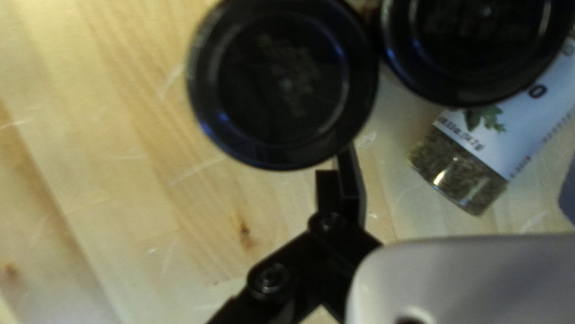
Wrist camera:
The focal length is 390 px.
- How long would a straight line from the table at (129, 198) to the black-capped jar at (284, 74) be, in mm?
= 161
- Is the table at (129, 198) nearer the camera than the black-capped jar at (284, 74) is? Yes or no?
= No
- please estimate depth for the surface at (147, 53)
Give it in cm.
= 19.3
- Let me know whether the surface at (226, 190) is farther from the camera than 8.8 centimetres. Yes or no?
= Yes
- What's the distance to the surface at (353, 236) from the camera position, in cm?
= 10.9
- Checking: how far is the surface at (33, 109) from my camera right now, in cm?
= 20.3
